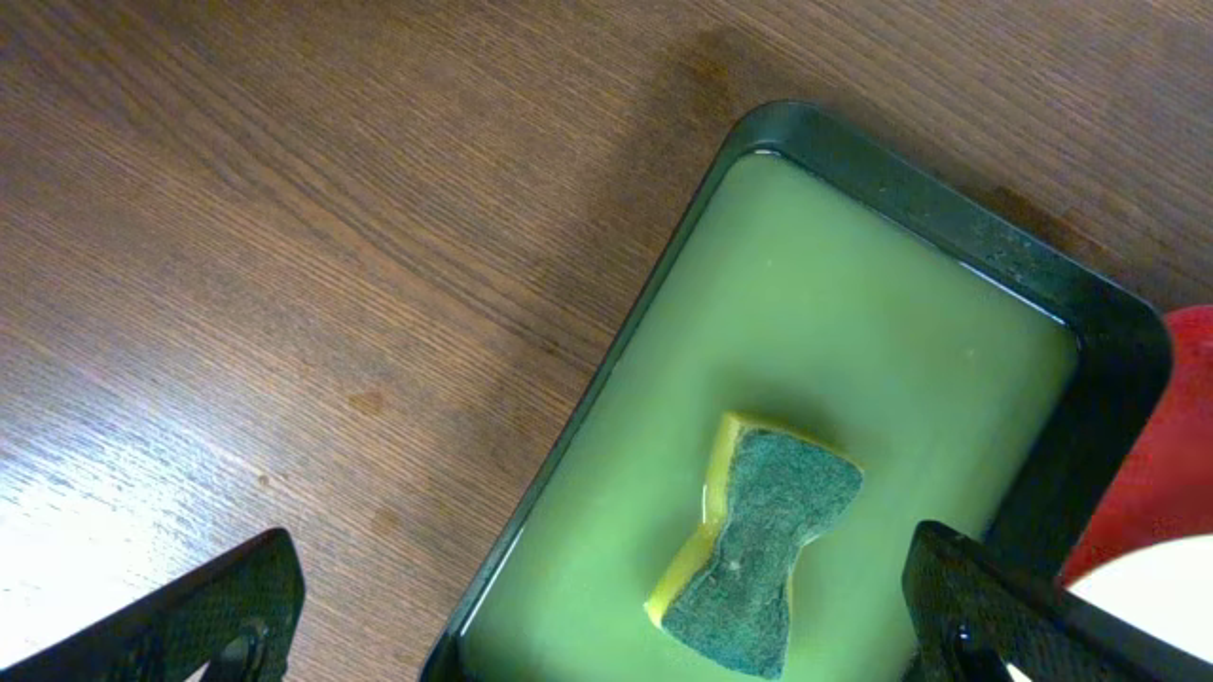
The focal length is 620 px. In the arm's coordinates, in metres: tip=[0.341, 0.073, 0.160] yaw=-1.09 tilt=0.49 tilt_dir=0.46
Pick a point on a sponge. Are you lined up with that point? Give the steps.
Sponge: at (759, 552)
Spot straight below the gripper: (600, 437)
Error right in the image: about 0.061 m
Error up in the image: about -0.042 m
Image right, in the arm's axes = (cos(yaw), sin(yaw)) = (cos(-1.09), sin(-1.09)) = (0.462, -0.887)
Image up, in the arm's axes = (-sin(yaw), cos(yaw)) = (0.887, 0.462)
Move = error right * image right + error up * image up = 0.061 * (0.462, -0.887) + (-0.042) * (0.887, 0.462) = (-0.009, -0.074) m
Goal = tip + move = (0.341, 0.073) + (-0.009, -0.074) = (0.332, -0.001) m
Distance to move = sqrt((-0.009)^2 + (-0.074)^2) = 0.075 m
Lined up (within 0.02 m)? 0.075 >= 0.02, so no
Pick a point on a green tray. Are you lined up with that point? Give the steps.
Green tray: at (853, 285)
Spot straight below the gripper: (600, 437)
Error right in the image: about 0.107 m
Error up in the image: about 0.065 m
Image right, in the arm's axes = (cos(yaw), sin(yaw)) = (cos(-1.09), sin(-1.09)) = (0.462, -0.887)
Image up, in the arm's axes = (-sin(yaw), cos(yaw)) = (0.887, 0.462)
Move = error right * image right + error up * image up = 0.107 * (0.462, -0.887) + 0.065 * (0.887, 0.462) = (0.107, -0.065) m
Goal = tip + move = (0.341, 0.073) + (0.107, -0.065) = (0.448, 0.008) m
Distance to move = sqrt(0.107^2 + (-0.065)^2) = 0.125 m
Lined up (within 0.02 m)? 0.125 >= 0.02, so no
